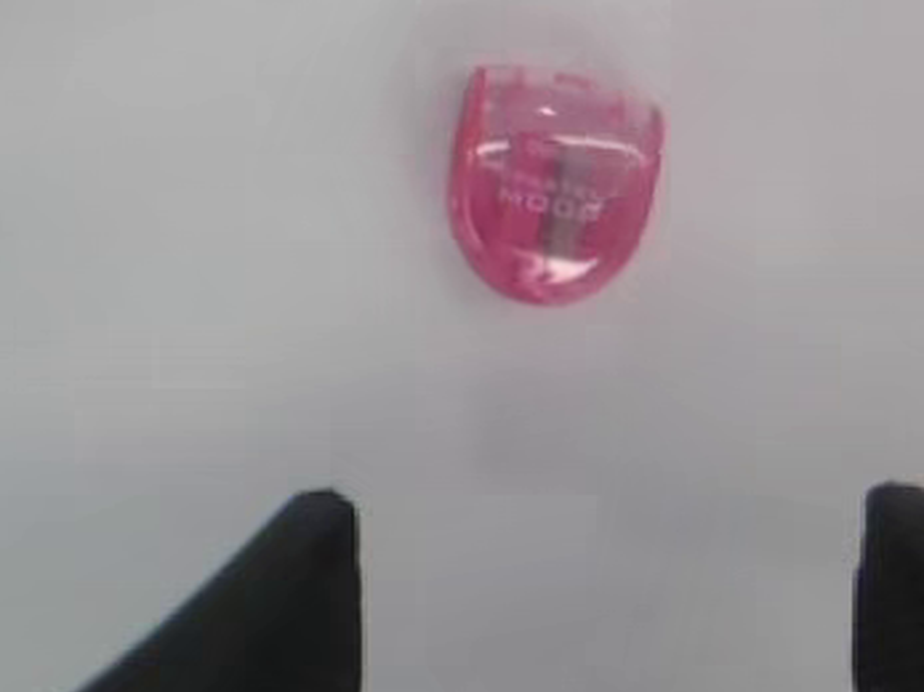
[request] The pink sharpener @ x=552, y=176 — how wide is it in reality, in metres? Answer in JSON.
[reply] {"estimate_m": 0.036}
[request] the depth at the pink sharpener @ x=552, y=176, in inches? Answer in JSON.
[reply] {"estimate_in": 8.9}
